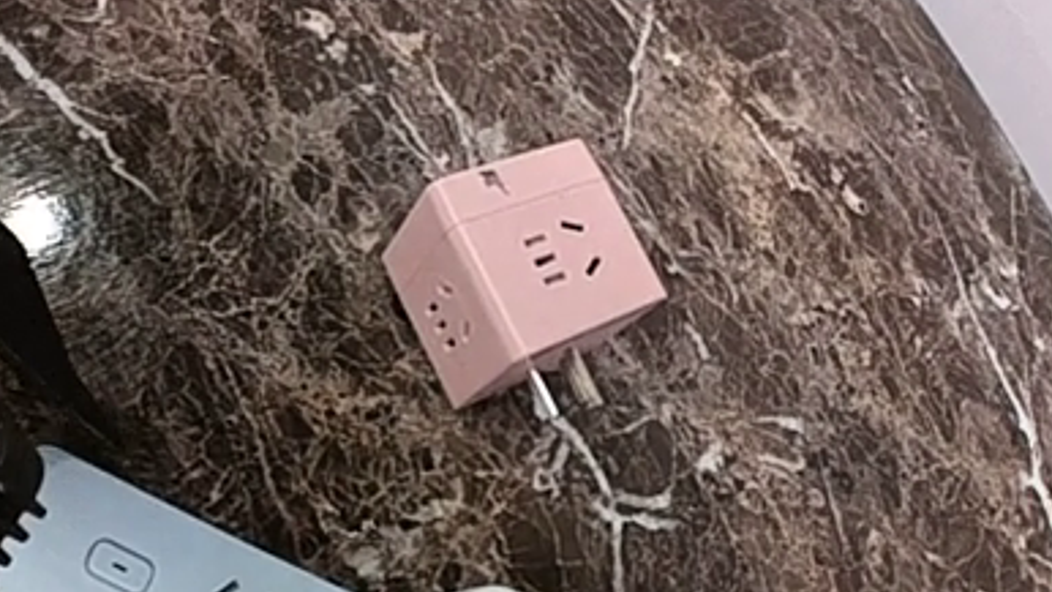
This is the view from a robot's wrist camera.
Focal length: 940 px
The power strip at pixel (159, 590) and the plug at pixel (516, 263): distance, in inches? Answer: around 5.3 in
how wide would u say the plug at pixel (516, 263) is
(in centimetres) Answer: around 7.7 cm
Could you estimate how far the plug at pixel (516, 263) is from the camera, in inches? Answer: around 10.5 in
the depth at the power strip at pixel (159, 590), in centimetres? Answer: around 23.7 cm
